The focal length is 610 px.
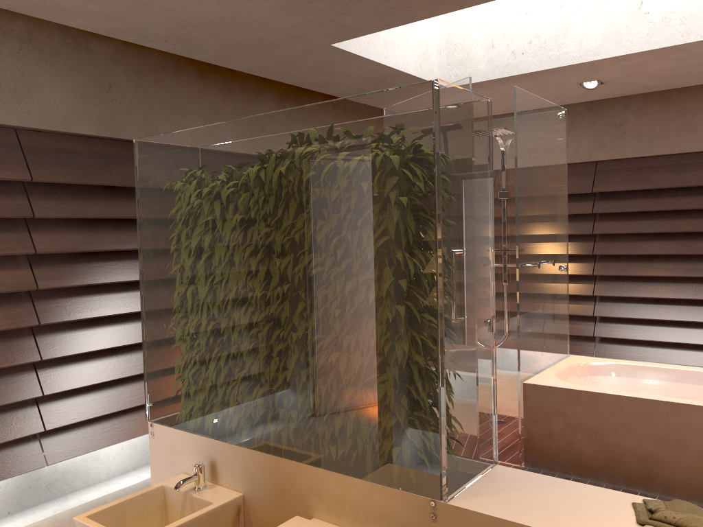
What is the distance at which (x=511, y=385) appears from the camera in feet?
14.8

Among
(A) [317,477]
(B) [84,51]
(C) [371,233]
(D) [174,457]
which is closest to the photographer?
(C) [371,233]

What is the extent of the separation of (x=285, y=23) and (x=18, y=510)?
298cm

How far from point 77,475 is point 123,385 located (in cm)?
56

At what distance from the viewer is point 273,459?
7.08ft

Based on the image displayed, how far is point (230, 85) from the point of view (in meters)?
4.34

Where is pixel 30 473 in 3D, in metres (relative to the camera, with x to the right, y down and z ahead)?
(-1.76, 1.16, 3.35)

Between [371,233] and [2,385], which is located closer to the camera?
[371,233]

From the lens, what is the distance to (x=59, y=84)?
336cm

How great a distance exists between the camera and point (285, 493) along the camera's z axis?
213 cm

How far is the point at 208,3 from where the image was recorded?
2889 millimetres

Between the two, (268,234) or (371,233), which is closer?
(371,233)

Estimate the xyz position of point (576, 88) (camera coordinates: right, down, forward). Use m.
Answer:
(1.79, -1.40, 4.85)

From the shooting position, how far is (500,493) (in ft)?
5.90

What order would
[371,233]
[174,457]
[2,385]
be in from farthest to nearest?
1. [2,385]
2. [174,457]
3. [371,233]

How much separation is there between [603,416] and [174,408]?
2.23m

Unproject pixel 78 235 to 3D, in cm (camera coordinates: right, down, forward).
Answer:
(-153, -16, 342)

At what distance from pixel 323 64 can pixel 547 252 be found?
1.89 metres

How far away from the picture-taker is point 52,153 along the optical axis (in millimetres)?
3343

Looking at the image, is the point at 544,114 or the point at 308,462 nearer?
the point at 308,462

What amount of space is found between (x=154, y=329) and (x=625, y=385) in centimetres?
279

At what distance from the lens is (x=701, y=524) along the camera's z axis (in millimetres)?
1487

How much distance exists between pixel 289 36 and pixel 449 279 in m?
2.21
